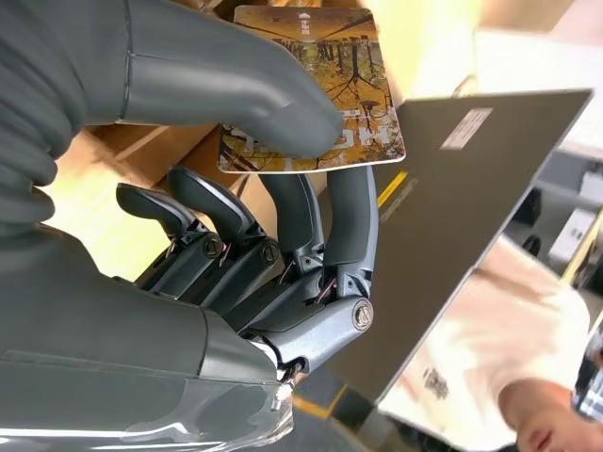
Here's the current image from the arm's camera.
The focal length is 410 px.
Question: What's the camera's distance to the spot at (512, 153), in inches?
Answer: 15.1 inches

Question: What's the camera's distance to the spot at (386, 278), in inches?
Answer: 14.6 inches

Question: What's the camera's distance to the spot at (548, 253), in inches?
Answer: 102.0 inches

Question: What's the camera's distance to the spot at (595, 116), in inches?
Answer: 23.5 inches

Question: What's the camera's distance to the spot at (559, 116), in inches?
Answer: 15.0 inches

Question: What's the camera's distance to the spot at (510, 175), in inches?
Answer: 14.4 inches

